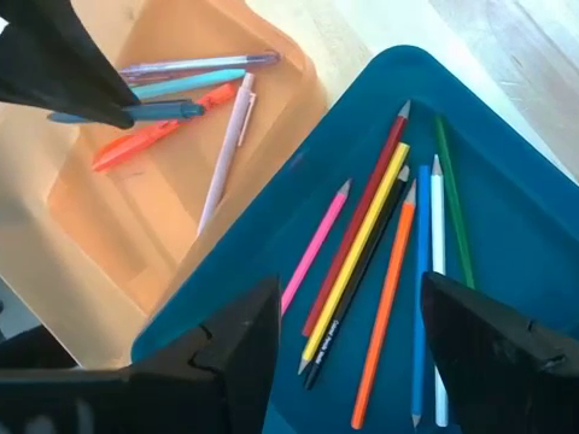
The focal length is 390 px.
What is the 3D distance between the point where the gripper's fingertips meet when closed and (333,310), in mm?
163

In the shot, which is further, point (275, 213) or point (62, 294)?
point (62, 294)

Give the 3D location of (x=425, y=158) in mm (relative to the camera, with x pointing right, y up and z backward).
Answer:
(85, 36, -239)

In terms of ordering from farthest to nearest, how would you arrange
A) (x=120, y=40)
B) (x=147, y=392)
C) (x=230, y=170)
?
(x=120, y=40), (x=230, y=170), (x=147, y=392)

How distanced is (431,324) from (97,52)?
8.48 inches

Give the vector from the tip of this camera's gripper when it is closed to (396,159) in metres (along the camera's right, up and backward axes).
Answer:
(0.050, 0.055, -0.132)

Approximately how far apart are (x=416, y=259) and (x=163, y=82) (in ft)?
0.74

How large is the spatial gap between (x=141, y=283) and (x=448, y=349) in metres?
0.30

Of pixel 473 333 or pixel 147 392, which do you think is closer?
pixel 147 392

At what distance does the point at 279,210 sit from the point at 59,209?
0.723 feet

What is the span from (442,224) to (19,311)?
6.586 ft

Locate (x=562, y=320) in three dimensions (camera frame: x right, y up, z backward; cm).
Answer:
(16.1, -6.1, -21.9)

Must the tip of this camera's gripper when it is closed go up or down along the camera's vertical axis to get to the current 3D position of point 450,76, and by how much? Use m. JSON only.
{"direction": "up", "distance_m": 0.082}

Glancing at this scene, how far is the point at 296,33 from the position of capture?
0.27m

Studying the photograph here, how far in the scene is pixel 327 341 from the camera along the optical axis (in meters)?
0.27

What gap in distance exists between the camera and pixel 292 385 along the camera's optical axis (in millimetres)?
288

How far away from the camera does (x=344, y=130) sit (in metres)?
0.24

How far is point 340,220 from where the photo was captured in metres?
0.26

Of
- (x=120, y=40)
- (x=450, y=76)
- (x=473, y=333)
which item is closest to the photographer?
(x=473, y=333)

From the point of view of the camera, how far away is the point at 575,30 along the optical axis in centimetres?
20.7

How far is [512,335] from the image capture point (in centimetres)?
6.4

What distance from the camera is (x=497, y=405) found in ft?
0.22

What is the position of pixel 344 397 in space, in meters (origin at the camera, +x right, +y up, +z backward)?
(0.039, -0.127, -0.273)

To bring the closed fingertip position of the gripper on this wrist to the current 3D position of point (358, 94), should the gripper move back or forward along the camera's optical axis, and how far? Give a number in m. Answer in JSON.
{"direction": "forward", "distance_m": 0.096}

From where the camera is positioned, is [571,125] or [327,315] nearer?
[571,125]

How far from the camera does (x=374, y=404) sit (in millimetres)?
264

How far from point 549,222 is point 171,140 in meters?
0.27
